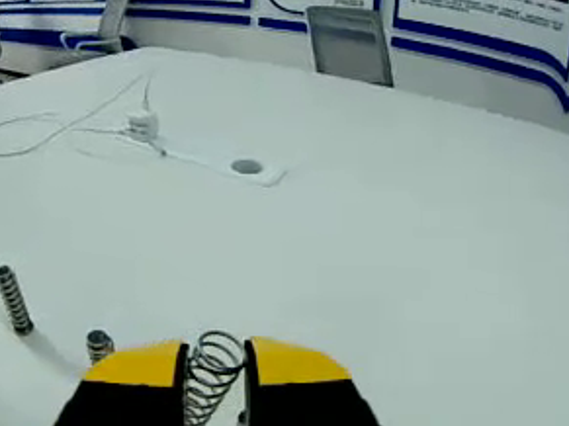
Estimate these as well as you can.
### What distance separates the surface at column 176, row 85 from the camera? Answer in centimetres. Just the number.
83.4

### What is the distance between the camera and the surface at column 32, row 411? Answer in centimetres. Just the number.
20.0

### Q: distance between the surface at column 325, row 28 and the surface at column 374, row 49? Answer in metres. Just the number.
0.286

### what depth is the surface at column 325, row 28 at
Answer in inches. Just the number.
53.7

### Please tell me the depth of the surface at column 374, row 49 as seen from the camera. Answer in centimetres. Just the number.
154.8

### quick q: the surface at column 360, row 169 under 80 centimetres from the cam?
yes

